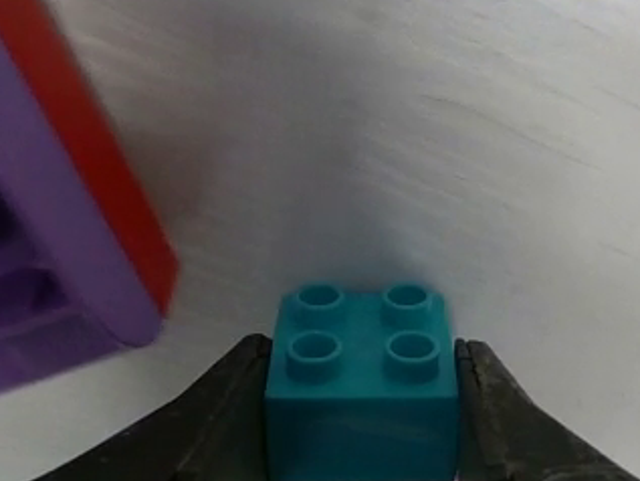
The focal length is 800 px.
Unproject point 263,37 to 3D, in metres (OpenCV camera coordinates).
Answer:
(-0.009, -0.033, 0.132)

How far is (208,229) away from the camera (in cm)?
14.8

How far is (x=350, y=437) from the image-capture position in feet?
0.418

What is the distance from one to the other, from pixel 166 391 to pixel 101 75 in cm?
6.5

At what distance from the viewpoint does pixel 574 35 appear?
0.132 metres

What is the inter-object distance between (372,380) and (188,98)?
56 millimetres

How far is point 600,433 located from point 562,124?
0.076 m

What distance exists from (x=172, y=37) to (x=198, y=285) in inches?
1.84

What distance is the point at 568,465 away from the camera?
0.083 m

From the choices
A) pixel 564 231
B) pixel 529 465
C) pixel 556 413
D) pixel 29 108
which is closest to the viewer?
pixel 529 465

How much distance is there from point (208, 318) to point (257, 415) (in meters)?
0.040

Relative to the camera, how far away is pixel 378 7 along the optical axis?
0.427ft

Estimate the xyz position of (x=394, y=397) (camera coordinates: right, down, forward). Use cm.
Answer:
(1.2, 2.5, 12.4)

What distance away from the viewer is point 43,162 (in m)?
0.105

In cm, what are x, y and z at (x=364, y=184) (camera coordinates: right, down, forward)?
(0.8, -1.0, 14.5)

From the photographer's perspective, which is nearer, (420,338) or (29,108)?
(29,108)

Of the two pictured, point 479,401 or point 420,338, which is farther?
point 420,338

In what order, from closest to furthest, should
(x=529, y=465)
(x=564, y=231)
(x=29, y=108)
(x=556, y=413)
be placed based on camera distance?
(x=529, y=465), (x=29, y=108), (x=564, y=231), (x=556, y=413)

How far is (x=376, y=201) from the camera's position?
0.146 m

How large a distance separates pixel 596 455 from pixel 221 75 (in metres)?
0.085

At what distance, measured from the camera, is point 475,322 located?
15.9 cm

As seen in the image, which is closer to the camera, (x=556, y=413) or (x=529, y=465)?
(x=529, y=465)

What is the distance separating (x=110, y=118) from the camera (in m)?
0.138
